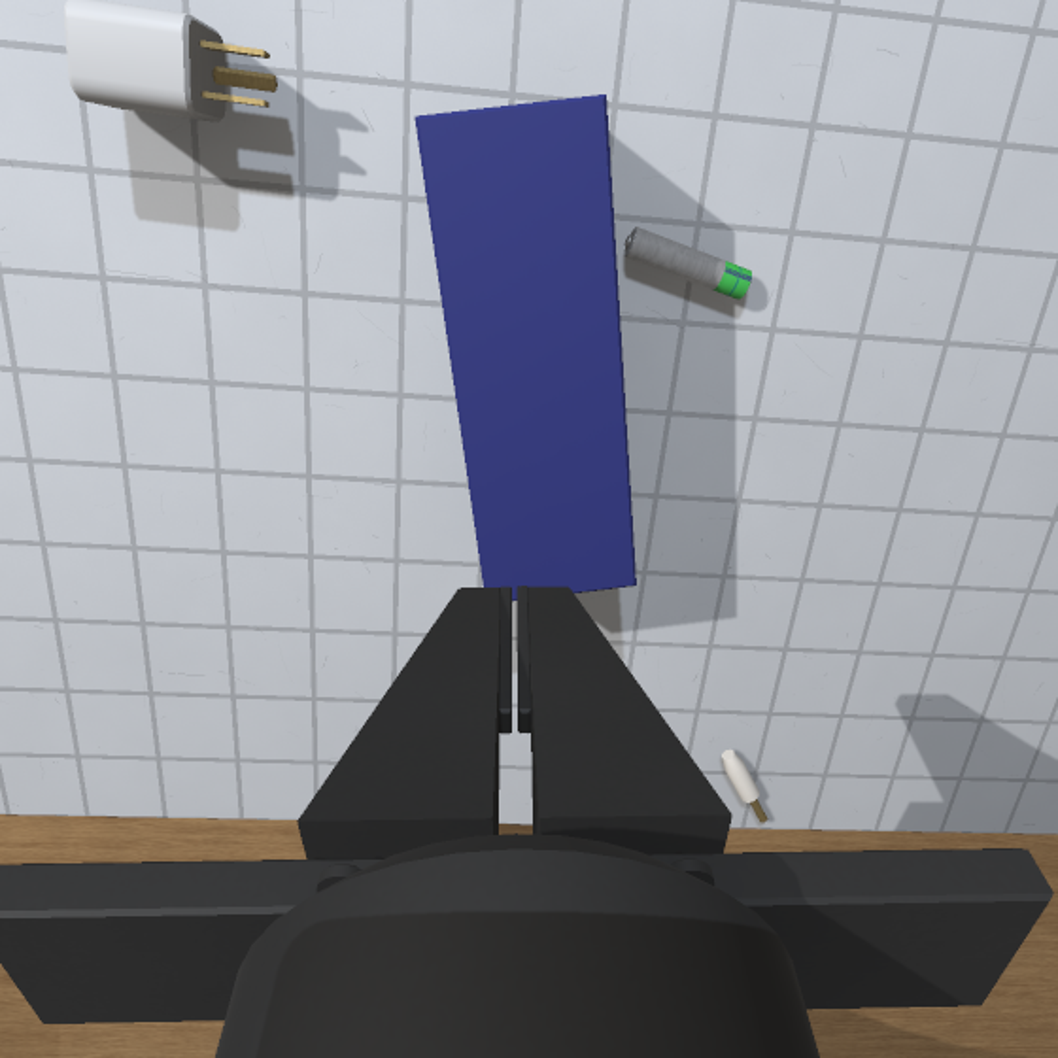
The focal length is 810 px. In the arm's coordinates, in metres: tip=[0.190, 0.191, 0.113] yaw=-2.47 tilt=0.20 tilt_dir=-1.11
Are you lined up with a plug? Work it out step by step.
Plug: at (153, 61)
Going straight down, the gripper lands at: (496, 417)
Offset right in the picture ≈ -0.091 m
Offset up in the picture ≈ 0.096 m
Picture right, in the arm's axes = (cos(yaw), sin(yaw)) = (cos(-2.47), sin(-2.47)) = (-0.783, -0.622)
Picture up, in the arm's axes = (-sin(yaw), cos(yaw)) = (0.622, -0.783)
Move = offset right * picture right + offset up * picture up = -0.091 * (-0.783, -0.622) + 0.096 * (0.622, -0.783) = (0.131, -0.019) m
Goal = tip + move = (0.190, 0.191) + (0.131, -0.019) = (0.321, 0.172) m
Distance to move = sqrt(0.131^2 + (-0.019)^2) = 0.132 m
Lined up (within 0.02 m)? 0.132 >= 0.02, so no
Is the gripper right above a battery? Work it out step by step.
Battery: at (686, 263)
Going straight down, the gripper lands at: (496, 417)
Offset right in the picture ≈ 0.067 m
Offset up in the picture ≈ 0.040 m
Picture right, in the arm's axes = (cos(yaw), sin(yaw)) = (cos(-2.47), sin(-2.47)) = (-0.783, -0.622)
Picture up, in the arm's axes = (-sin(yaw), cos(yaw)) = (0.622, -0.783)
Move = offset right * picture right + offset up * picture up = 0.067 * (-0.783, -0.622) + 0.040 * (0.622, -0.783) = (-0.028, -0.073) m
Goal = tip + move = (0.190, 0.191) + (-0.028, -0.073) = (0.162, 0.118) m
Distance to move = sqrt((-0.028)^2 + (-0.073)^2) = 0.078 m
Lined up (within 0.02 m)? 0.078 >= 0.02, so no
